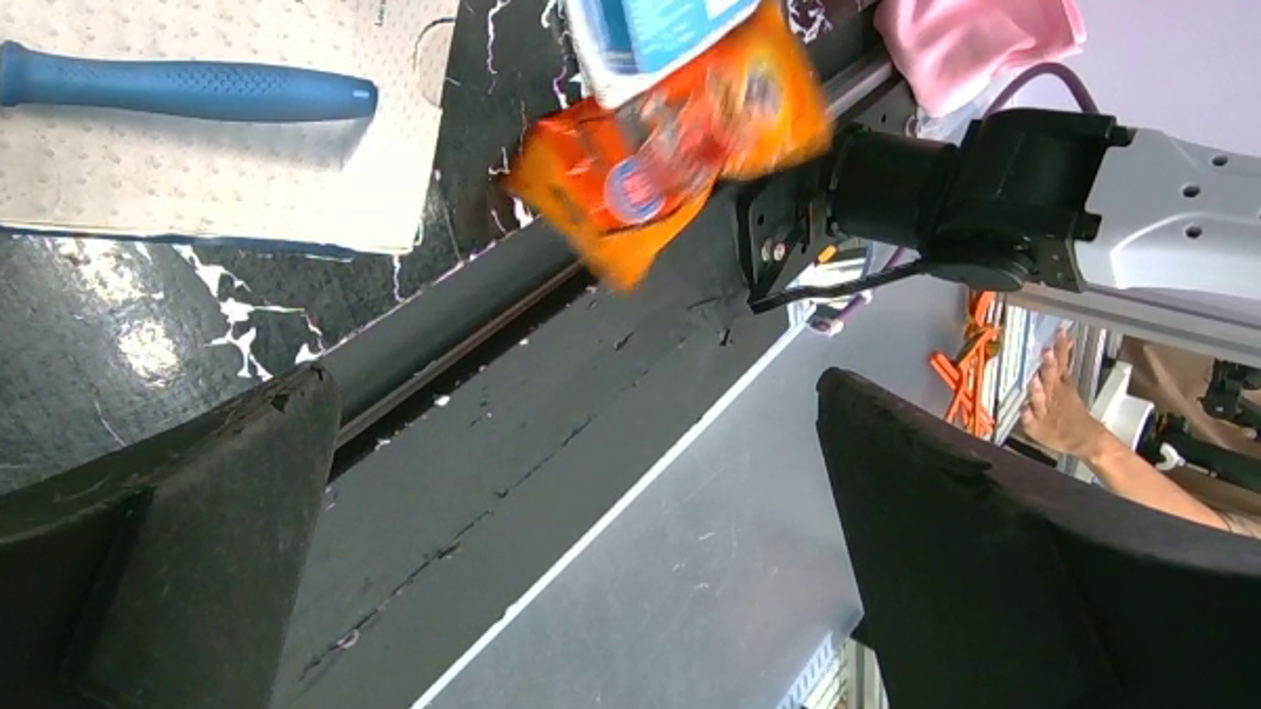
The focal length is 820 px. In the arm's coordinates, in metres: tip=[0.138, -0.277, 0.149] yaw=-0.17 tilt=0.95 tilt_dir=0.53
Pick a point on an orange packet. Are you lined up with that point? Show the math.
Orange packet: pixel (620, 179)
Spot straight below the gripper: (235, 241)
Error right in the image: about 0.145 m
Error up in the image: about 0.003 m
Image right, in the arm's axes = (cos(yaw), sin(yaw)) = (cos(-0.17), sin(-0.17)) = (0.986, -0.169)
Image up, in the arm's axes = (-sin(yaw), cos(yaw)) = (0.169, 0.986)
Move = error right * image right + error up * image up = 0.145 * (0.986, -0.169) + 0.003 * (0.169, 0.986) = (0.143, -0.022) m
New position = tip + move = (0.138, -0.277) + (0.143, -0.022) = (0.281, -0.299) m
Distance to move = sqrt(0.143^2 + (-0.022)^2) = 0.145 m
Lined up (within 0.02 m)? 0.145 >= 0.02, so no
